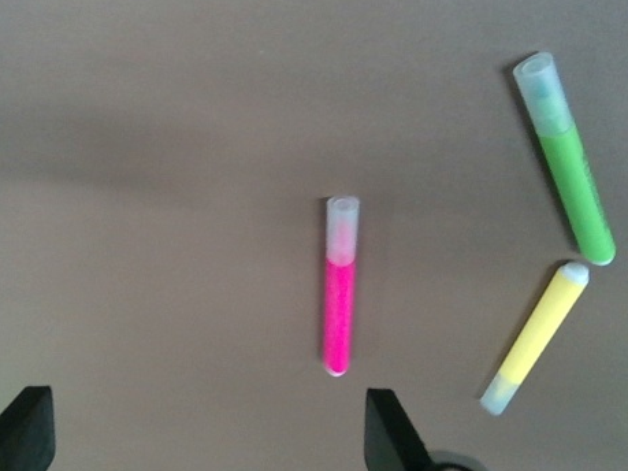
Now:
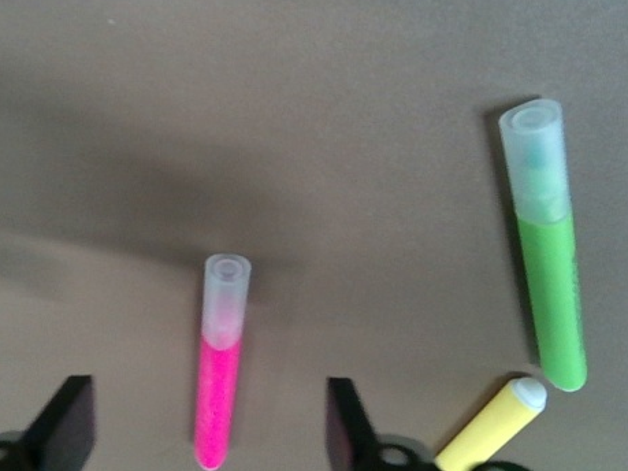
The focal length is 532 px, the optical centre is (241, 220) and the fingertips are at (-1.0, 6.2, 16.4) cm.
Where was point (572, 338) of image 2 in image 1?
[598, 224]
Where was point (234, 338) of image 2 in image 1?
[351, 257]
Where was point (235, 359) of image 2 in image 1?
[352, 273]
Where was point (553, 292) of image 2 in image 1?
[576, 189]
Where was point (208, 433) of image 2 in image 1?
[335, 341]
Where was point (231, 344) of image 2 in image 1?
[349, 262]
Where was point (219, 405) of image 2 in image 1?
[343, 315]
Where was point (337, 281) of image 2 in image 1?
[418, 203]
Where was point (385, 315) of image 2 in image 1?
[456, 226]
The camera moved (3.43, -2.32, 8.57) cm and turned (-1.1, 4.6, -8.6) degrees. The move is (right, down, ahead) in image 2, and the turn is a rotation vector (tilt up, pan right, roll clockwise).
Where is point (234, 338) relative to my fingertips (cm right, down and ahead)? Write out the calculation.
Same point in image 1: (351, 257)
Lens distortion: small
Without the rotation = (351, 257) rotated by (1.1, -4.6, 8.6) degrees = (301, 259)
Parallax in y = 259 - 338 = -79 px
Pixels from centre = 259 - 220 = 39 px
Depth = (focal length × move down - pixels from centre × move ahead) / parallax = (532 × (-2.32) - 39 × 8.57) / (-79) = (-1234.24 - 334.23) / (-79) = -1568.47 / (-79) = 19.9 cm
Right of the camera = (x - centre x) × depth / focal length = (234 - 241) × 19.9 / 532 = -0.3 cm
Down from the camera = (y - centre y) × depth / focal length = (338 - 220) × 19.9 / 532 = 4.4 cm
From the fingertips = (right, down, depth) - fingertips = (-0.3, 4.4, 19.9) - (-1.0, 6.2, 16.4) = (0.7, -1.8, 3.5) cm
Between the fingers? no
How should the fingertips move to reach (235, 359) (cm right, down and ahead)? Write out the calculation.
Same point in image 1: (352, 273)
Lens distortion: small
Without the rotation = (352, 273) rotated by (1.1, -4.6, 8.6) degrees = (300, 275)
Parallax in y = 275 - 359 = -84 px
Pixels from centre = 275 - 220 = 55 px
Depth = (focal length × move down - pixels from centre × move ahead) / parallax = (532 × (-2.32) - 55 × 8.57) / (-84) = (-1234.24 - 471.35) / (-84) = -1705.59 / (-84) = 20.3 cm
Right of the camera = (x - centre x) × depth / focal length = (235 - 241) × 20.3 / 532 = -0.2 cm
Down from the camera = (y - centre y) × depth / focal length = (359 - 220) × 20.3 / 532 = 5.3 cm
From the fingertips = (right, down, depth) - fingertips = (-0.2, 5.3, 20.3) - (-1.0, 6.2, 16.4) = (0.8, -0.9, 3.9) cm
Between the fingers? no
